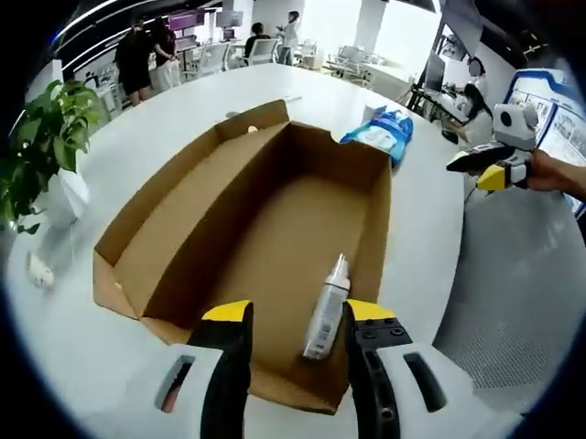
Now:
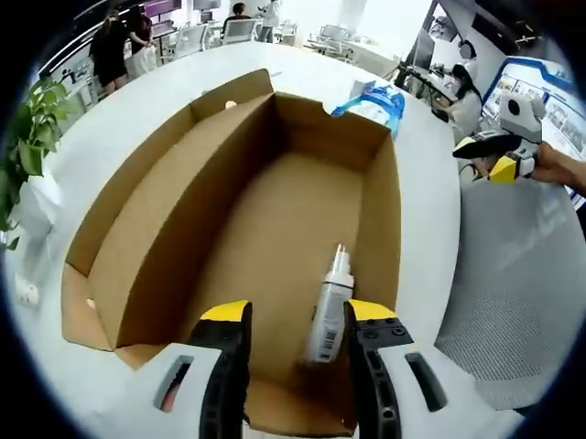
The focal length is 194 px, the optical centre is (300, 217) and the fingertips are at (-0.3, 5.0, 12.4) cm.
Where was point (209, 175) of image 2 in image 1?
[231, 193]
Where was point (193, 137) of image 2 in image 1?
[218, 157]
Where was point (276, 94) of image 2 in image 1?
[292, 123]
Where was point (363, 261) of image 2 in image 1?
[360, 268]
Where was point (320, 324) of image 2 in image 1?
[319, 318]
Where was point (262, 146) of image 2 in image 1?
[279, 167]
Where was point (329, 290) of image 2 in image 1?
[329, 290]
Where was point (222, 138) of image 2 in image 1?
[244, 162]
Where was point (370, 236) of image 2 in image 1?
[366, 247]
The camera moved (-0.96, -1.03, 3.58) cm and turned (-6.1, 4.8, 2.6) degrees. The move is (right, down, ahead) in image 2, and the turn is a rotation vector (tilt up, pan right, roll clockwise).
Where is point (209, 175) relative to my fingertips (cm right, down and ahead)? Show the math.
Same point in image 1: (231, 193)
Lens distortion: small
Corrected for the turn = (231, 193) rotated by (6.1, -4.8, -2.6) degrees = (209, 174)
Parallax in y = 174 - 175 = -1 px, too small to triangulate
Estimated depth ≈ 14.1 cm
Right of the camera ≈ -7.3 cm
Down from the camera ≈ -3.4 cm
Offset = (right, down, depth) - fingertips = (-7.3, -3.4, 14.1) - (-0.3, 5.0, 12.4) = (-7.0, -8.4, 1.7) cm
Is that point where the fingertips would close? no
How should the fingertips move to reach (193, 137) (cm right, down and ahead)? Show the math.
Same point in image 1: (218, 157)
Lens distortion: too large to triangulate
Estimated depth ≈ 19.3 cm
Right of the camera ≈ -12.8 cm
Down from the camera ≈ -9.7 cm
Offset = (right, down, depth) - fingertips = (-12.8, -9.7, 19.3) - (-0.3, 5.0, 12.4) = (-12.5, -14.7, 6.9) cm
Is that point where the fingertips would close? no
